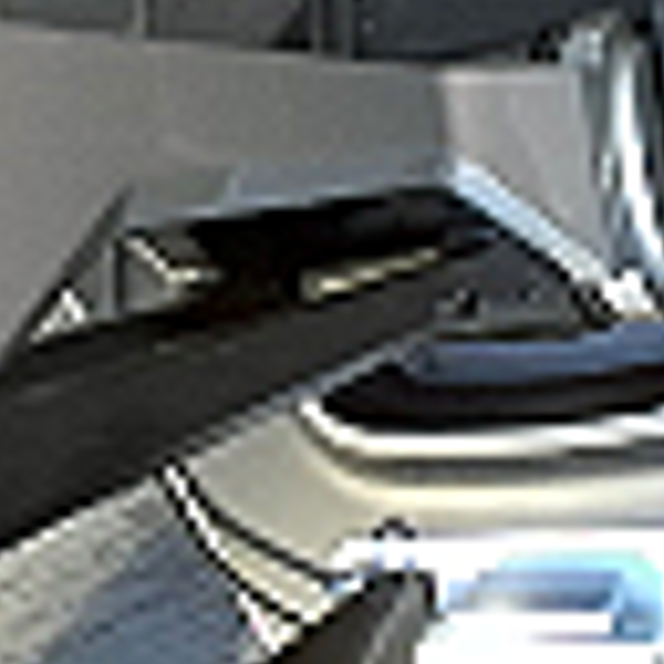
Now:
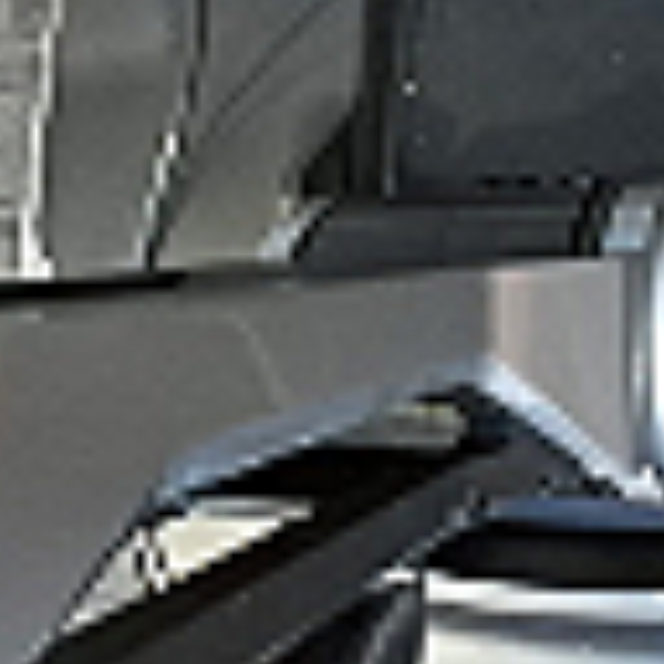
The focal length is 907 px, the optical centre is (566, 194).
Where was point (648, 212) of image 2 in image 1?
[597, 37]
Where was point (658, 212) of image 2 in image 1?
[608, 37]
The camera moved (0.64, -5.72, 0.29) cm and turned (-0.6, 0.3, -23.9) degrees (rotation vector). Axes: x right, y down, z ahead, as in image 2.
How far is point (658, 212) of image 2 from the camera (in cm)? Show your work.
Match in image 1: (608, 37)
Lens distortion: small
With the camera's turn undone = (608, 37) rotated by (0.6, -0.3, 23.9) degrees = (665, 57)
Shift in y = 57 - 212 = -155 px
Pixels from centre = 57 - 194 = -137 px
Depth = (focal length * move down - pixels from centre * move ahead) / shift = (907 * (-5.72) - (-137) * 0.29) / (-155) = (-5188.04 - (-39.73)) / (-155) = -5148.31 / (-155) = 33.2 cm
